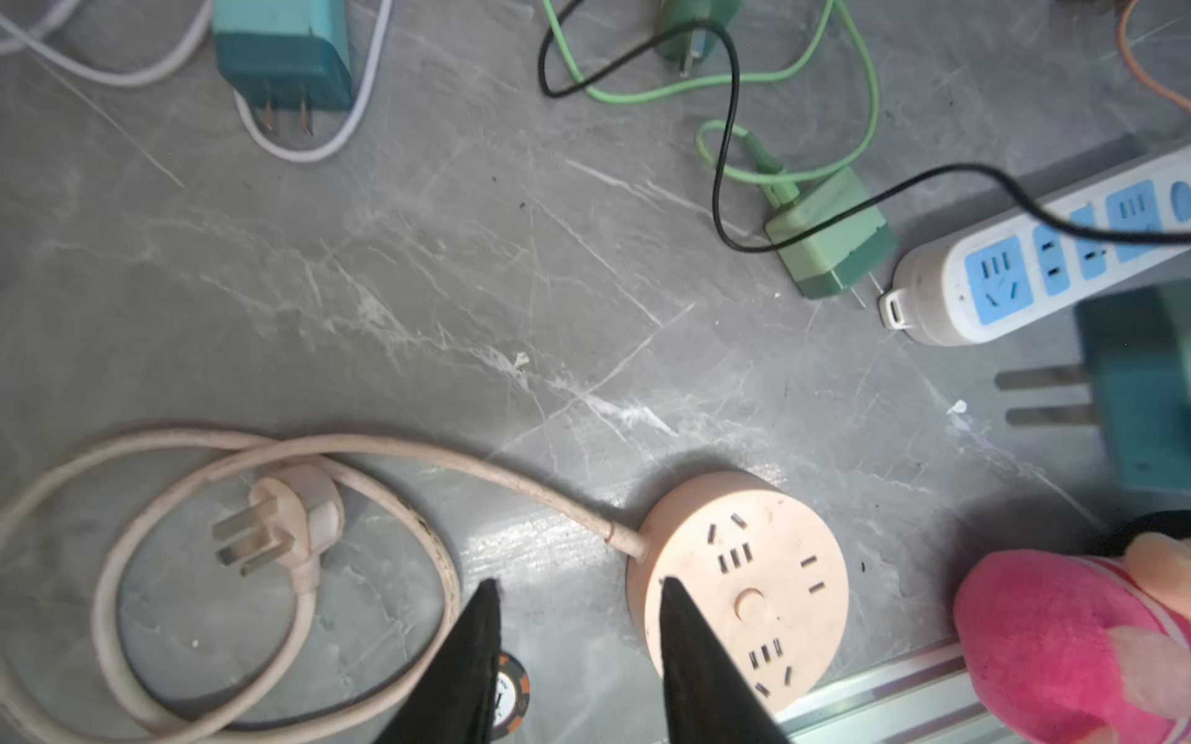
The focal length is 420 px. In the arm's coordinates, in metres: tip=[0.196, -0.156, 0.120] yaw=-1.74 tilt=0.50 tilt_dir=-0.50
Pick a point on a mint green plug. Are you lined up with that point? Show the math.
Mint green plug: at (832, 234)
Where the gripper would land: (546, 483)
Offset right in the picture ≈ 0.132 m
Offset up in the picture ≈ 0.107 m
Picture right, in the arm's axes = (cos(yaw), sin(yaw)) = (cos(-1.74), sin(-1.74)) = (-0.168, -0.986)
Picture up, in the arm's axes = (-sin(yaw), cos(yaw)) = (0.986, -0.168)
Move = offset right × picture right + offset up × picture up = 0.132 × (-0.168, -0.986) + 0.107 × (0.986, -0.168) = (0.083, -0.148) m
Goal = tip + move = (0.196, -0.156) + (0.083, -0.148) = (0.279, -0.304) m
Distance to move = √(0.083² + (-0.148)²) = 0.170 m
Lined up (within 0.02 m)? 0.170 ≥ 0.02, so no
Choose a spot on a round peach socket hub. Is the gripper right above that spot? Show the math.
Round peach socket hub: at (773, 565)
Where the gripper would land: (546, 483)
Offset right in the picture ≈ 0.103 m
Offset up in the picture ≈ -0.036 m
Picture right, in the arm's axes = (cos(yaw), sin(yaw)) = (cos(-1.74), sin(-1.74)) = (-0.168, -0.986)
Picture up, in the arm's axes = (-sin(yaw), cos(yaw)) = (0.986, -0.168)
Move = offset right × picture right + offset up × picture up = 0.103 × (-0.168, -0.986) + (-0.036) × (0.986, -0.168) = (-0.053, -0.096) m
Goal = tip + move = (0.196, -0.156) + (-0.053, -0.096) = (0.143, -0.252) m
Distance to move = √((-0.053)² + (-0.096)²) = 0.110 m
Lined up (within 0.02 m)? 0.110 ≥ 0.02, so no
